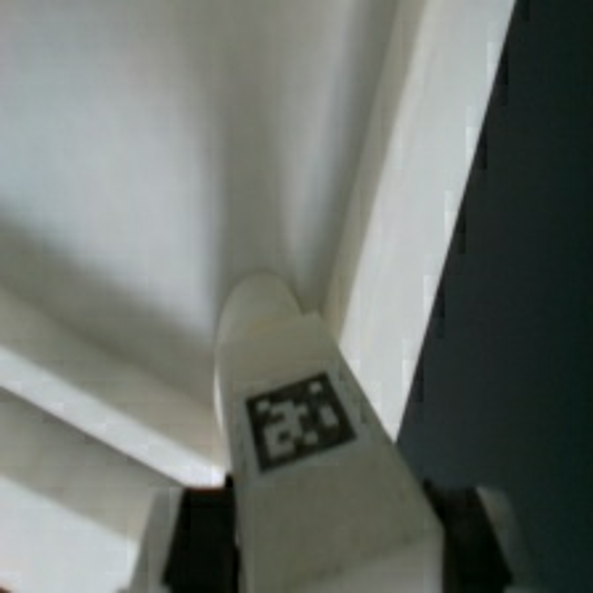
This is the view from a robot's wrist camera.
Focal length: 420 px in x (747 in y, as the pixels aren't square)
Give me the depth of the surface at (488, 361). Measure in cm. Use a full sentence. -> The distance from the camera to the surface at (488, 361) is 17.4 cm.
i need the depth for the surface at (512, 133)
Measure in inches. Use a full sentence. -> In this image, the depth of the surface at (512, 133) is roughly 6.4 in.
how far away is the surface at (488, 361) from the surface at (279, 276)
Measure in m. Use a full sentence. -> The segment joining the surface at (279, 276) and the surface at (488, 361) has a length of 0.091 m.
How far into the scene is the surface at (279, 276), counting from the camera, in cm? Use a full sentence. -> In camera coordinates, the surface at (279, 276) has a depth of 15.0 cm.
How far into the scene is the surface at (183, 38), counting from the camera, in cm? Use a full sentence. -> The surface at (183, 38) lies at roughly 13.5 cm from the camera.
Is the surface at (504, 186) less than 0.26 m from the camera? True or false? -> true
